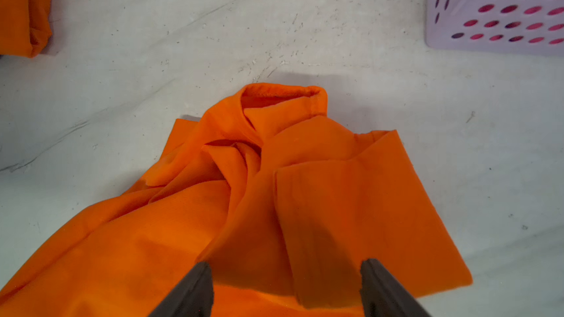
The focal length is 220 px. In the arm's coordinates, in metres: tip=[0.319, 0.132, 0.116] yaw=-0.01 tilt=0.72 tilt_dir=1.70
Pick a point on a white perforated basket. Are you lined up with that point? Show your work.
White perforated basket: at (520, 15)
Going straight down, the gripper lands at: (299, 239)
Gap right in the image ≈ 0.161 m
Gap up in the image ≈ 0.148 m
Image right, in the arm's axes = (cos(yaw), sin(yaw)) = (cos(-0.01), sin(-0.01)) = (1.000, -0.010)
Image up, in the arm's axes = (-sin(yaw), cos(yaw)) = (0.010, 1.000)
Move = gap right * image right + gap up * image up = 0.161 * (1.000, -0.010) + 0.148 * (0.010, 1.000) = (0.162, 0.146) m
New position = tip + move = (0.319, 0.132) + (0.162, 0.146) = (0.481, 0.278) m
Length of the move = sqrt(0.162^2 + 0.146^2) = 0.218 m
Lined up (within 0.02 m)? 0.218 >= 0.02, so no
